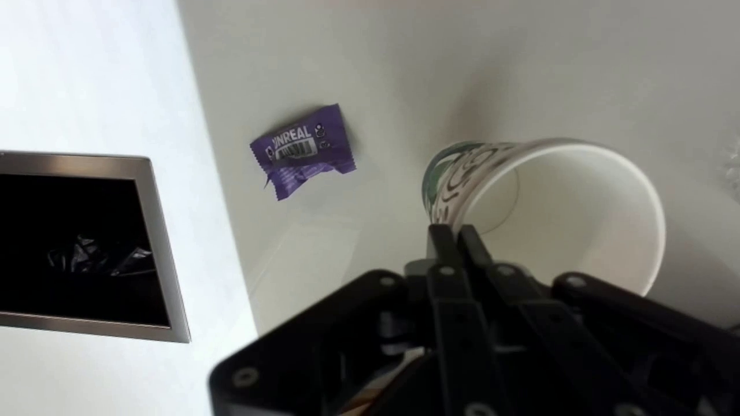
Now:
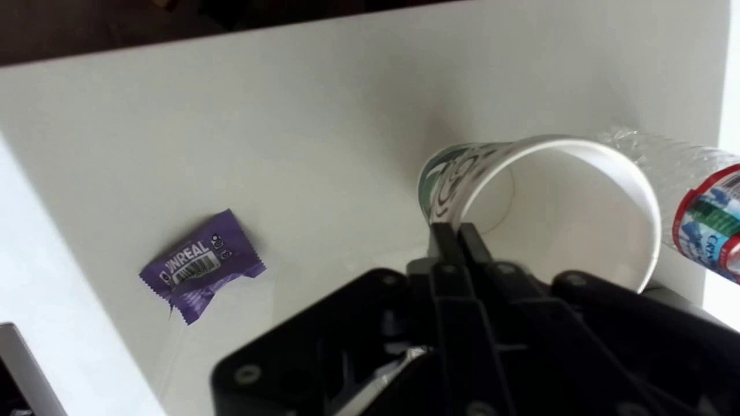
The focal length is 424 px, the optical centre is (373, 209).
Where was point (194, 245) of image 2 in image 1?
[299, 128]
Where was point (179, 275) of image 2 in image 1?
[281, 152]
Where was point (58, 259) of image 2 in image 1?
[192, 113]
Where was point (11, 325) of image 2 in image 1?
[148, 160]
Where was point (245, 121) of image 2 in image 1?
[371, 19]
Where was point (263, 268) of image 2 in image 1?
[354, 167]
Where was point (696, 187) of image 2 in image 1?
out of view
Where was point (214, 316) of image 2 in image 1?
[302, 201]
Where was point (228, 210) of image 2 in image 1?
[336, 105]
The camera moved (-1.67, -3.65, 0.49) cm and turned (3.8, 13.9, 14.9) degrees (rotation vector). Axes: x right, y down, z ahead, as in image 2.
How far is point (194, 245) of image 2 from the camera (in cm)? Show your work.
Match in image 1: (299, 128)
Lens distortion: small
Corrected for the turn = (299, 128) rotated by (-3.8, -13.9, -14.9) degrees = (172, 188)
Shift in y = 188 - 245 = -57 px
Pixels from centre = 188 - 209 = -21 px
Depth = (focal length * move down - pixels from centre * move ahead) / shift = (424 * (-3.65) - (-21) * 0.49) / (-57) = (-1547.6 - (-10.29)) / (-57) = -1537.31 / (-57) = 27.0 cm
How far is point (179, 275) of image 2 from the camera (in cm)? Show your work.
Match in image 1: (281, 152)
Lens distortion: small
Corrected for the turn = (281, 152) rotated by (-3.8, -13.9, -14.9) degrees = (158, 218)
Shift in y = 218 - 275 = -57 px
Pixels from centre = 218 - 209 = 9 px
Depth = (focal length * move down - pixels from centre * move ahead) / shift = (424 * (-3.65) - 9 * 0.49) / (-57) = (-1547.6 - 4.41) / (-57) = -1552.01 / (-57) = 27.2 cm
